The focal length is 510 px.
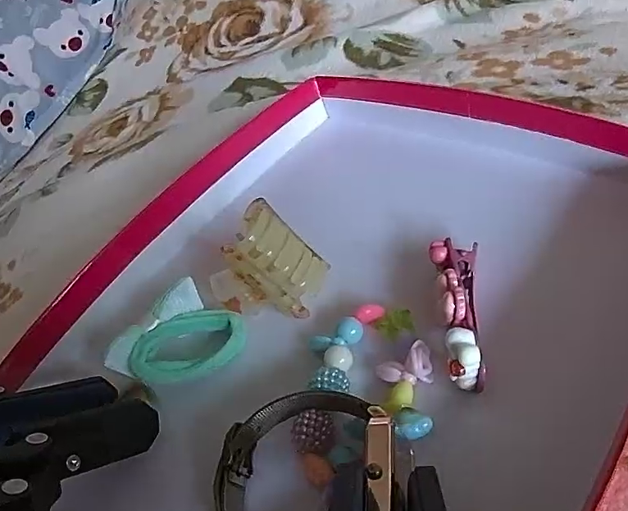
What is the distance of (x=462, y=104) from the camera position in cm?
23.0

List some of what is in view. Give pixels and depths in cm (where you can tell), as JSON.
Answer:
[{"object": "pink hair clip", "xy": [459, 312], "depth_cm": 14.9}, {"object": "wristwatch", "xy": [379, 452], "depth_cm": 11.5}, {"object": "bead bracelet", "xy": [365, 362]}, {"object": "green hair tie", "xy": [184, 345]}]

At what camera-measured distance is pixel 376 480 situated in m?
0.109

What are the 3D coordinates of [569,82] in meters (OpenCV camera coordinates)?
(0.149, -0.112, 0.266)

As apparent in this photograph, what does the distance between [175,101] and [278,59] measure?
0.106m

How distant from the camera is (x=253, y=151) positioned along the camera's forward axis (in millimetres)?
265

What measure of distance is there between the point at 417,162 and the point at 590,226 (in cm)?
9.0

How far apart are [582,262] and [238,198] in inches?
6.64

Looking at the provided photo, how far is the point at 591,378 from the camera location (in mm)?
131

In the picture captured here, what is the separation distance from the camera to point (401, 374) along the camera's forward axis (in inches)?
5.96

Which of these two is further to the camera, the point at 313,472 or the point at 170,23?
the point at 170,23

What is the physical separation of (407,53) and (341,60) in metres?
0.054

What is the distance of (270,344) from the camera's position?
183 millimetres

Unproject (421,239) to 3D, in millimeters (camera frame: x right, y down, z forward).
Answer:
(43, -7, 199)

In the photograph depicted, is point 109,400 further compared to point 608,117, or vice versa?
point 608,117

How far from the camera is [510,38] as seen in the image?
12.69 inches

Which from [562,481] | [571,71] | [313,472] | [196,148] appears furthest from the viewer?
[196,148]

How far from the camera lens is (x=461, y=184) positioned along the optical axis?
0.713 ft
